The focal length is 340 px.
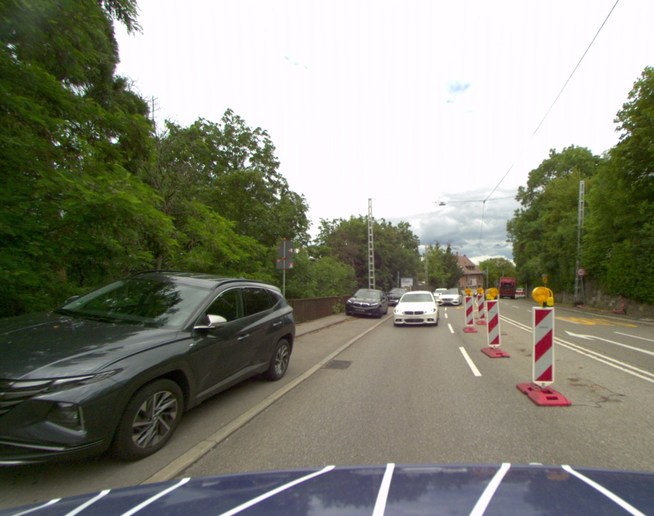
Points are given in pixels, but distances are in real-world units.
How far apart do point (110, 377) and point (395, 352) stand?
679cm

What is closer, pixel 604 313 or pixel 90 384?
pixel 90 384

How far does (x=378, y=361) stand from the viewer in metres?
7.69

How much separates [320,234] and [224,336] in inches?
1493

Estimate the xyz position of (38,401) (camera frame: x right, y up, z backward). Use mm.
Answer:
(-1967, -1024, -2740)

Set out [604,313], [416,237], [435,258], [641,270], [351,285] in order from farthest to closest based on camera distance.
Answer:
1. [435,258]
2. [416,237]
3. [351,285]
4. [604,313]
5. [641,270]

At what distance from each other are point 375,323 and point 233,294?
37.7 ft

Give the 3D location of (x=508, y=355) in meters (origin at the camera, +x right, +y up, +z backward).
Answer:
(4.42, -2.34, -7.43)

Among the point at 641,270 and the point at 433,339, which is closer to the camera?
the point at 433,339

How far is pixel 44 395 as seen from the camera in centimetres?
278

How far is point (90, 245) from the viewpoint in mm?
4969

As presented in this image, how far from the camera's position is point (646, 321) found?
43.5ft

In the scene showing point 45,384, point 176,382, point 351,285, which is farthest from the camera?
point 351,285

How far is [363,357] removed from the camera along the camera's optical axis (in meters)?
8.28

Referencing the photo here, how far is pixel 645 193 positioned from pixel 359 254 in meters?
23.1

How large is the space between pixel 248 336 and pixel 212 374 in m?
0.84

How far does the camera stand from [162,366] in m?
3.49

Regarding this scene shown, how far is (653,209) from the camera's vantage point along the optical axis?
1402 cm

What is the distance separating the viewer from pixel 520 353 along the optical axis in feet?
24.4

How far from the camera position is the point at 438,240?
2943 inches

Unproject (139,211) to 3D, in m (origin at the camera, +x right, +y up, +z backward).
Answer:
(-2.36, 0.58, -5.14)

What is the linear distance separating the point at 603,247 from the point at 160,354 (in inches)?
949

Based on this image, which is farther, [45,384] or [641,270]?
[641,270]
